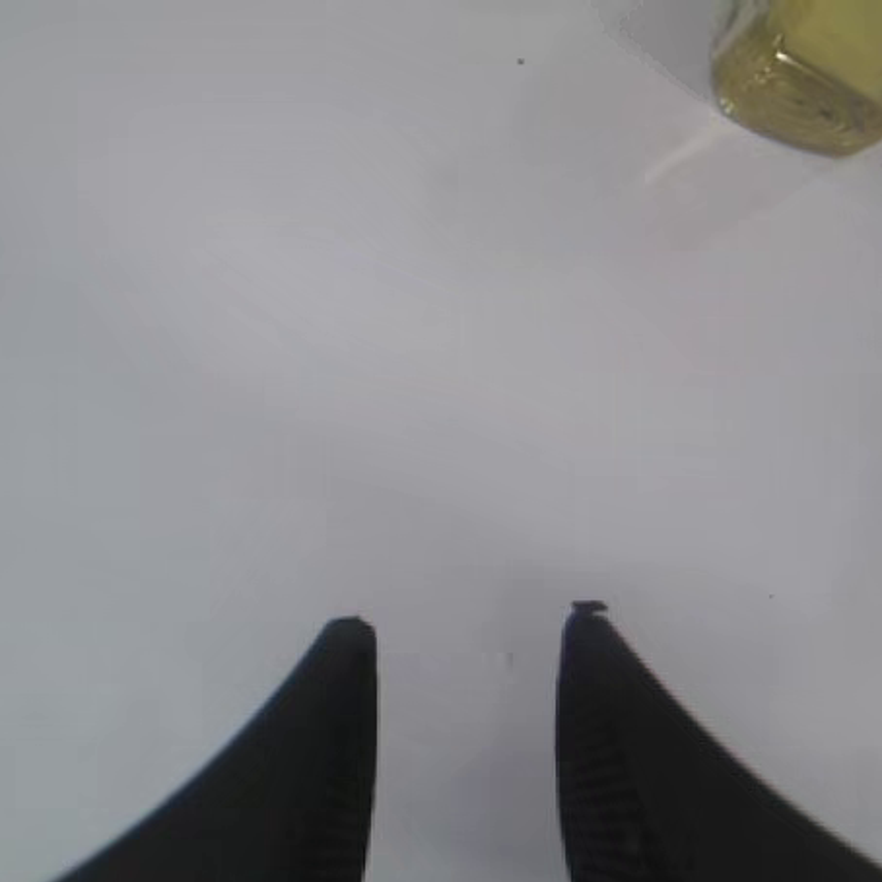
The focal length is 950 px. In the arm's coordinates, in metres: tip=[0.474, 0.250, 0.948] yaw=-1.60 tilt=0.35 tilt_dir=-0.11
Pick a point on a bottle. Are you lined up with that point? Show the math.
Bottle: pixel (871, 68)
Going straight down, the gripper lands at: (444, 521)
Error right in the image ≈ 0.111 m
Error up in the image ≈ 0.126 m
Image right, in the arm's axes = (cos(yaw), sin(yaw)) = (cos(-1.60), sin(-1.60)) = (-0.029, -1.000)
Image up, in the arm's axes = (-sin(yaw), cos(yaw)) = (1.000, -0.029)
Move = error right × image right + error up × image up = 0.111 × (-0.029, -1.000) + 0.126 × (1.000, -0.029) = (0.123, -0.115) m
Goal = tip + move = (0.474, 0.250) + (0.123, -0.115) = (0.597, 0.135) m
Distance to move = √(0.123² + (-0.115)²) = 0.168 m
Lined up (within 0.02 m)? 0.168 ≥ 0.02, so no
